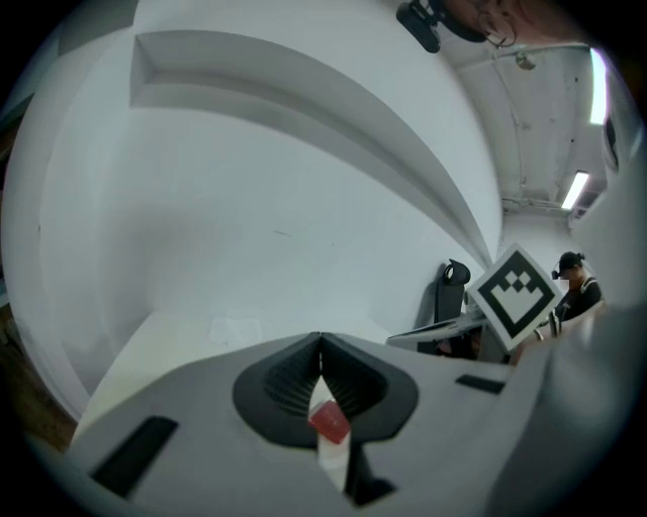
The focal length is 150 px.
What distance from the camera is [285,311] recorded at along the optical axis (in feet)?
1.52

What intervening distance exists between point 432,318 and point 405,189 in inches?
41.74

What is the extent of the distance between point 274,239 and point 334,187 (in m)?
0.24

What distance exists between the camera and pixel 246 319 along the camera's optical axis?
402 millimetres

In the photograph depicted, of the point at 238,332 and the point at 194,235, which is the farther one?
the point at 238,332

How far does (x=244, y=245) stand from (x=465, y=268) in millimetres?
1363

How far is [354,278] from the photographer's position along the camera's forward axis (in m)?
0.56

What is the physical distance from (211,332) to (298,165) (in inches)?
19.75

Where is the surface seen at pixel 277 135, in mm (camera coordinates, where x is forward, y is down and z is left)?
(343, -339, 126)

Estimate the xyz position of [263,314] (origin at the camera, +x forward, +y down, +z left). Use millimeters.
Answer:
(430, 171, 182)

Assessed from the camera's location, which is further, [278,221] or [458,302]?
[458,302]

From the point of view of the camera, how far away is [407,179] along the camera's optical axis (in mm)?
599

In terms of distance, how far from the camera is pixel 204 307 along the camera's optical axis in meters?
0.35

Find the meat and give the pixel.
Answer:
[329, 423]

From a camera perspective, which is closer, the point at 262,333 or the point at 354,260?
the point at 262,333

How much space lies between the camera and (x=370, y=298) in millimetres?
626

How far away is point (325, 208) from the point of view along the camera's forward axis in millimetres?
453

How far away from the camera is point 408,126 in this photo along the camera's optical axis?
0.35 m
